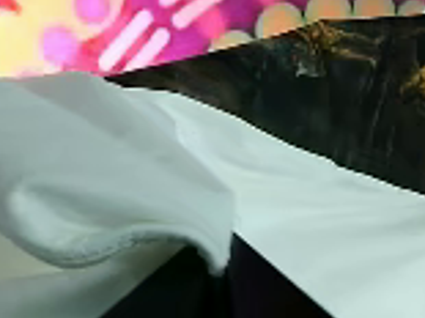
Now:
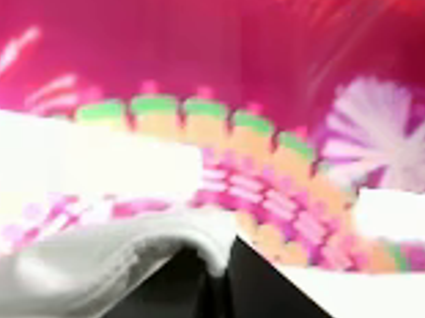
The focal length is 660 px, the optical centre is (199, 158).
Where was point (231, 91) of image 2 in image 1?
out of view
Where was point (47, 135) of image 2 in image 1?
out of view
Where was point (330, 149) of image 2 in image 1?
out of view
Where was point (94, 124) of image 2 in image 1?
out of view
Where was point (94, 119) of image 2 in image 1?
out of view
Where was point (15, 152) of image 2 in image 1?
out of view
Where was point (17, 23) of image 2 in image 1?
out of view
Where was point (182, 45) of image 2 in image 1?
out of view
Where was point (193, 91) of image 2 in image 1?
out of view
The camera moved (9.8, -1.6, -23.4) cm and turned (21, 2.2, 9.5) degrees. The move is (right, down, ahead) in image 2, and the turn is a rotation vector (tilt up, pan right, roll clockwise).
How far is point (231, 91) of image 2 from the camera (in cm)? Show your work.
Same point in image 1: out of view, so can't triangulate
Depth ≈ 69.1 cm
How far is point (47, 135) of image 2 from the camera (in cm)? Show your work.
Same point in image 1: out of view, so can't triangulate
Depth ≈ 57.6 cm
